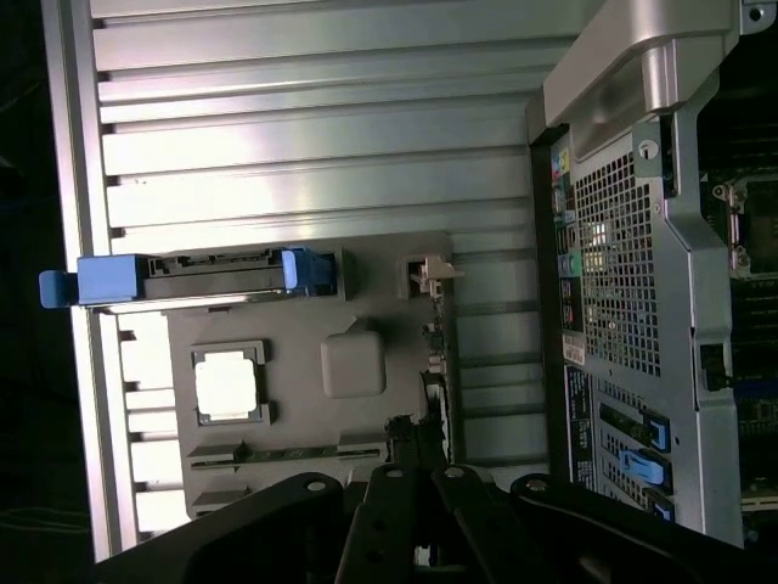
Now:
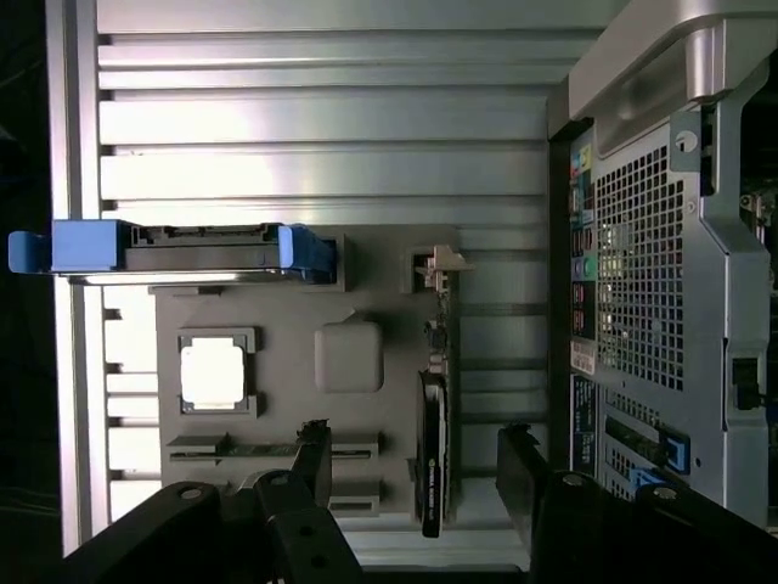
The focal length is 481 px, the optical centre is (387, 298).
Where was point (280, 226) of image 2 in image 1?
[283, 250]
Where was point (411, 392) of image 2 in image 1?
[413, 392]
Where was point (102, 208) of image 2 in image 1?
[111, 236]
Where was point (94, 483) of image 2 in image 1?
[120, 496]
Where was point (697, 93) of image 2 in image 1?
[654, 105]
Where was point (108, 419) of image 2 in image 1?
[130, 434]
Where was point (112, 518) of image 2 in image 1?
[140, 528]
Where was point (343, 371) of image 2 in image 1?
[348, 378]
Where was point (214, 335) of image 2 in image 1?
[225, 349]
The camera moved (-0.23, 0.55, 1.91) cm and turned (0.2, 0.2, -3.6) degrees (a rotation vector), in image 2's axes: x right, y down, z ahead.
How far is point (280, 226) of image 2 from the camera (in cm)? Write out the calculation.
Same point in image 1: (283, 250)
Lens distortion: small
Without the rotation = (283, 250) rotated by (-0.2, -0.2, 3.6) degrees = (284, 245)
Disparity in y = 245 − 226 = 19 px
Pixels from centre = 245 − 298 = -53 px
Depth = (focal length × move down − pixels from centre × move ahead) ÷ disparity = (481 × 0.55 − (-53) × 1.91) ÷ 19 = (264.55 − (-101.23)) ÷ 19 = 365.78 ÷ 19 = 19.3 cm
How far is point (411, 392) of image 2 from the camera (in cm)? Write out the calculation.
Same point in image 1: (413, 392)
Lens distortion: small
Without the rotation = (413, 392) rotated by (-0.2, -0.2, 3.6) degrees = (405, 395)
Disparity in x = 405 − 411 = -6 px, too small to triangulate
Depth by eye ≈ 34.6 cm
